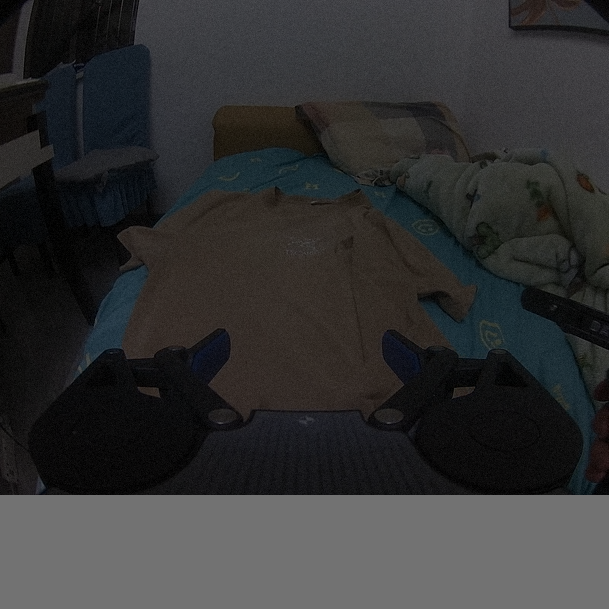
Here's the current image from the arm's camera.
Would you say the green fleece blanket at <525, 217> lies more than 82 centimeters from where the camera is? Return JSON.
{"value": false}
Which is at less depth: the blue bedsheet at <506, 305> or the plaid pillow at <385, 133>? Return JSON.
{"value": "blue bedsheet"}
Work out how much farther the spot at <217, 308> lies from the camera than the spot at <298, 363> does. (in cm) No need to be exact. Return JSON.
{"value_cm": 6}
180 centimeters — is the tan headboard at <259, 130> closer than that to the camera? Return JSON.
{"value": true}
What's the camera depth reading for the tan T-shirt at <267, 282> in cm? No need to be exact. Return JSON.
{"value_cm": 38}
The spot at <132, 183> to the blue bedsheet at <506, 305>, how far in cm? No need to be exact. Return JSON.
{"value_cm": 121}
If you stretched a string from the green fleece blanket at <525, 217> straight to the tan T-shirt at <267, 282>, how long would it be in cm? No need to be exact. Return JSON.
{"value_cm": 50}
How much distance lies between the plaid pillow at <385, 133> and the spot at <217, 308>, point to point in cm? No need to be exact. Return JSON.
{"value_cm": 86}
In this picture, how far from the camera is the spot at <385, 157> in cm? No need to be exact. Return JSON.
{"value_cm": 88}
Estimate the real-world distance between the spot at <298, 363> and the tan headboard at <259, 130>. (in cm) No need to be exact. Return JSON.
{"value_cm": 94}
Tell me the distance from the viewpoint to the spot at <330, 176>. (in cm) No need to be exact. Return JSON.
{"value_cm": 83}
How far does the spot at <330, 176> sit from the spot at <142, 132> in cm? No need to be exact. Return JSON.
{"value_cm": 86}
